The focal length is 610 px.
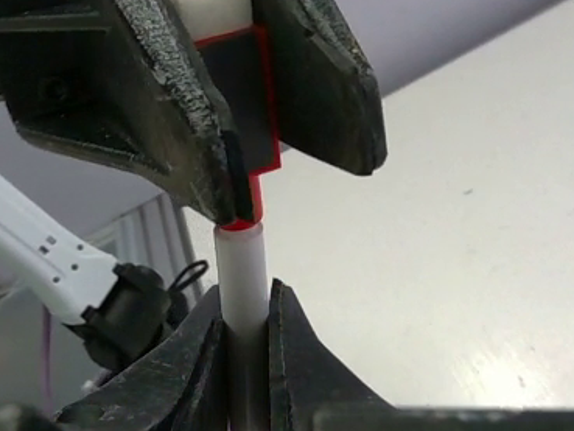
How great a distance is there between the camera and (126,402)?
0.08 metres

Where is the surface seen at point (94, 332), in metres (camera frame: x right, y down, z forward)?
(-0.165, 0.100, 0.517)

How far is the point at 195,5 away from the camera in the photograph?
0.08 metres

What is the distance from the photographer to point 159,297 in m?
0.56

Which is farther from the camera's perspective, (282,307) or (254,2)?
(282,307)

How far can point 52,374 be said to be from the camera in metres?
0.72

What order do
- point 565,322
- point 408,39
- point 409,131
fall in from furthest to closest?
point 408,39 → point 409,131 → point 565,322

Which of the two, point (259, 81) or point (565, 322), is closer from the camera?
point (259, 81)

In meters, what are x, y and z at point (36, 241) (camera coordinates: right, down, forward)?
(-0.204, 0.022, 0.492)

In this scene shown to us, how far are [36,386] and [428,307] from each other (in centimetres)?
46.5

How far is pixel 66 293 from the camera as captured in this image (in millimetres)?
503

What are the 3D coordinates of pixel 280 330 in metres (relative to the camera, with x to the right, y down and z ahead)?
(-0.001, 0.020, 0.108)

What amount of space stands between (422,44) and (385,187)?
0.26 metres

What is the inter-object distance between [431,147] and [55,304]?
44.8 centimetres

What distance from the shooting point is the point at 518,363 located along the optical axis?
19.95 inches

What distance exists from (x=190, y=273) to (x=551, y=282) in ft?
1.29

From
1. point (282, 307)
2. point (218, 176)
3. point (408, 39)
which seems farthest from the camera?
point (408, 39)

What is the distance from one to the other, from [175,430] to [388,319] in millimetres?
536

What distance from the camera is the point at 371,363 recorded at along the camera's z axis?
0.56 m

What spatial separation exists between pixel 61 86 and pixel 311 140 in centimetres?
6.5

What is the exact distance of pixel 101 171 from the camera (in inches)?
32.18

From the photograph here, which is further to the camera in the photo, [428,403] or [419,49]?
[419,49]

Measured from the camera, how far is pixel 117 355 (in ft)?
1.76
